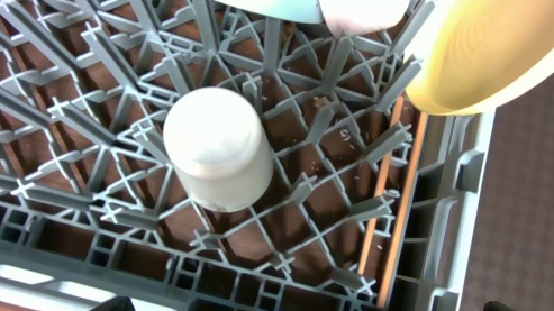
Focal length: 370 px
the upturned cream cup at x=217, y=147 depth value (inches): 8
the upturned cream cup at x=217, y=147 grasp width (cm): 6
